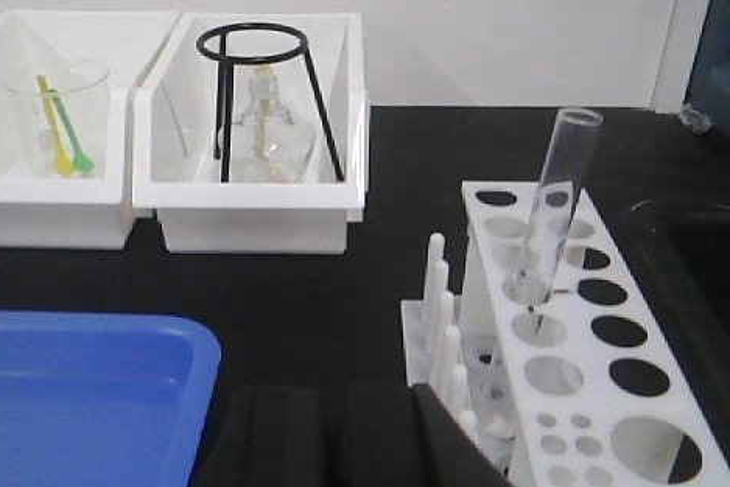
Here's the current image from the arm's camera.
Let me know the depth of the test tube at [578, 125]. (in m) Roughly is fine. 0.31 m
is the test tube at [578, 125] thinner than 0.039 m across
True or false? true
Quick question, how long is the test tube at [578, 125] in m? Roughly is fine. 0.09 m
